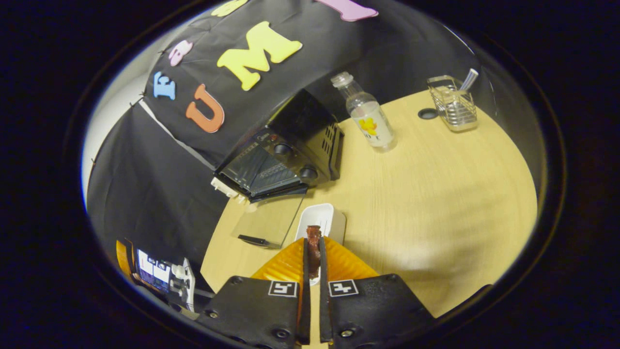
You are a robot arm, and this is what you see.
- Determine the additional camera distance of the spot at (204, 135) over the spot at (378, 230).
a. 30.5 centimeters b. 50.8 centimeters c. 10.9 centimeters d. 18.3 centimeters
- b.
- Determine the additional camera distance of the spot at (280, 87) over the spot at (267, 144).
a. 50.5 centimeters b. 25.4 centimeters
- b.
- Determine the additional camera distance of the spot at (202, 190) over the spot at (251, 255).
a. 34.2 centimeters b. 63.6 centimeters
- b.
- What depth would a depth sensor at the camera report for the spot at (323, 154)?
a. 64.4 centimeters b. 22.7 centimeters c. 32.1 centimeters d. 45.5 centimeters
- c.
